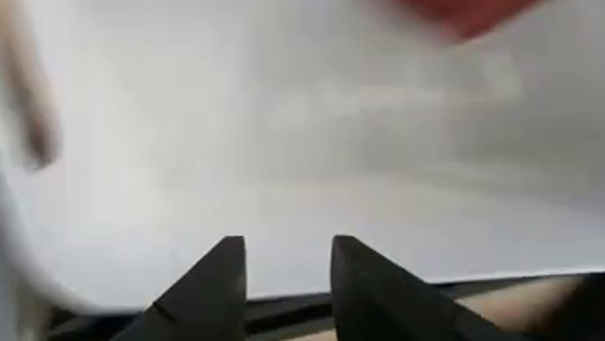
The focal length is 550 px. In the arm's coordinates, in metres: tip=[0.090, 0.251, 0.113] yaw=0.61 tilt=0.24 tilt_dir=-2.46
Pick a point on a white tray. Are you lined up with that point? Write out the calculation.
White tray: at (268, 114)
Where the gripper would land: (351, 114)
Offset right in the picture ≈ -0.033 m
Offset up in the picture ≈ -0.001 m
Picture right, in the arm's axes = (cos(yaw), sin(yaw)) = (cos(0.61), sin(0.61)) = (0.820, 0.573)
Picture up, in the arm's axes = (-sin(yaw), cos(yaw)) = (-0.573, 0.820)
Move = offset right × picture right + offset up × picture up = -0.033 × (0.820, 0.573) + (-0.001) × (-0.573, 0.820) = (-0.026, -0.020) m
Goal = tip + move = (0.090, 0.251) + (-0.026, -0.020) = (0.064, 0.231) m
Distance to move = √((-0.026)² + (-0.020)²) = 0.033 m
Lined up (within 0.02 m)? 0.033 ≥ 0.02, so no
